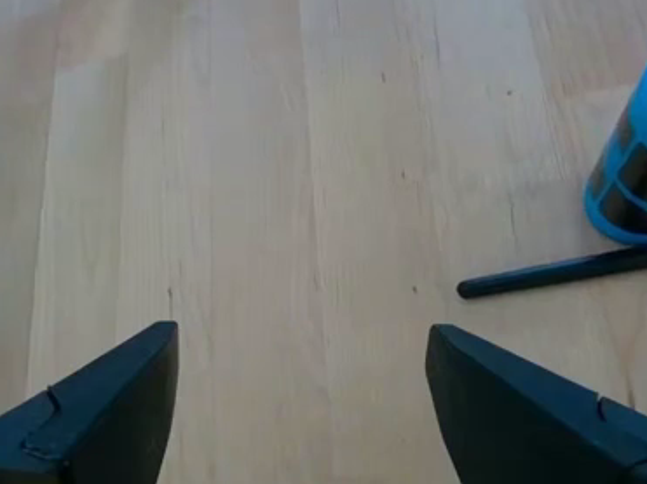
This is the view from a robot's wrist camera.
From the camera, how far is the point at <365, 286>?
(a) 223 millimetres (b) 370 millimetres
(a) 223 millimetres
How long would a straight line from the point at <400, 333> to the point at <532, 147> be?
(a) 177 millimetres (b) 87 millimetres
(b) 87 millimetres
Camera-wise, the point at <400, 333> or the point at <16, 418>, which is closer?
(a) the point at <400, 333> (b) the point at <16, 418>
(b) the point at <16, 418>
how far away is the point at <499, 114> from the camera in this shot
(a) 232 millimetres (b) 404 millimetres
(a) 232 millimetres
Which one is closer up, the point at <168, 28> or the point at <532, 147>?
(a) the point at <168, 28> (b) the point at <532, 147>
(b) the point at <532, 147>
